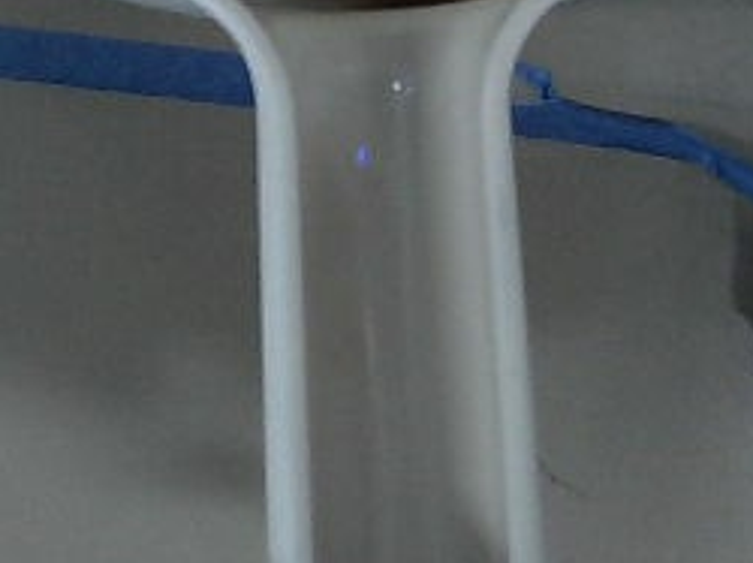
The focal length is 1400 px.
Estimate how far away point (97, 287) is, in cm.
26.5
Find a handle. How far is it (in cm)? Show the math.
Position in the image: (402, 477)
Edges: (270, 468), (534, 451)
Span in pixels = √((534 - 270)² + (468 - 451)²) = 265 px
Physical span ≈ 2.9 cm
Distance from the camera = focal length × physical span / span in pixels = 1400 × 2.9 / 265 = 15.3 cm
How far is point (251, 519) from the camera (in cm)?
26.9
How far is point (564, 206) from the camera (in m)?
0.262
